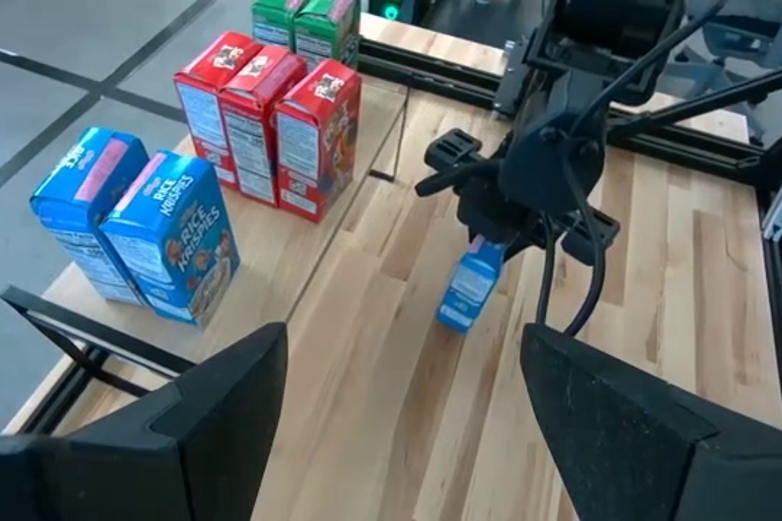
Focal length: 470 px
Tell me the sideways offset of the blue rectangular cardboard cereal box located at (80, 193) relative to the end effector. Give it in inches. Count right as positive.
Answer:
-8
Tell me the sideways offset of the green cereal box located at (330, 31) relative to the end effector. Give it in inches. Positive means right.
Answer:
-2
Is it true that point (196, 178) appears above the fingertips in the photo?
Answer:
yes
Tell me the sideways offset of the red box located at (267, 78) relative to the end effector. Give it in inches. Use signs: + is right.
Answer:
-4
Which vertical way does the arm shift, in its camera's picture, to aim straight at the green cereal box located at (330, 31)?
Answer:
up
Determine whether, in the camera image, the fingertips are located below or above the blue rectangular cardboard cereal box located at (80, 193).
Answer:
below
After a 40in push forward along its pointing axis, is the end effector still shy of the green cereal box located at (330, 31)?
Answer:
no
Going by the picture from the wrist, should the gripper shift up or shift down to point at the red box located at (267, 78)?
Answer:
up
